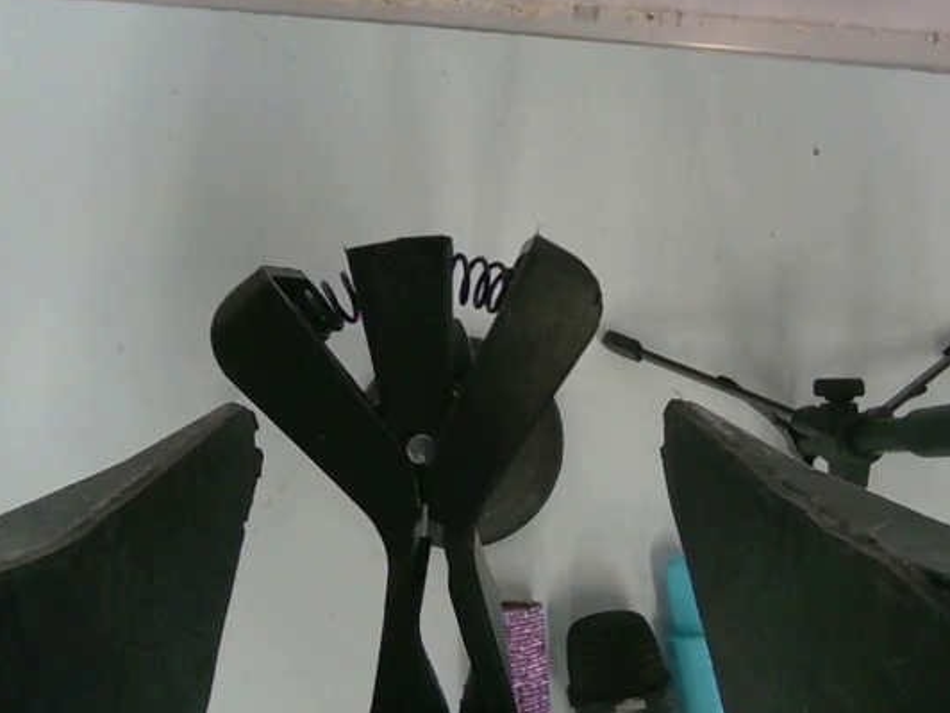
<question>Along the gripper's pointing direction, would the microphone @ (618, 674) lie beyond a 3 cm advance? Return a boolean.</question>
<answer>False</answer>
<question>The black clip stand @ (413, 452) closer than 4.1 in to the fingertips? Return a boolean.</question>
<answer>True</answer>
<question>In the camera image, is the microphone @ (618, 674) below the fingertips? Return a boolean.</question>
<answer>True</answer>
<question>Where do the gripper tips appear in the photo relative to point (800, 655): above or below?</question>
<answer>Above</answer>
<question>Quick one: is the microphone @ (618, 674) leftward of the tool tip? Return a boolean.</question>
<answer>False</answer>
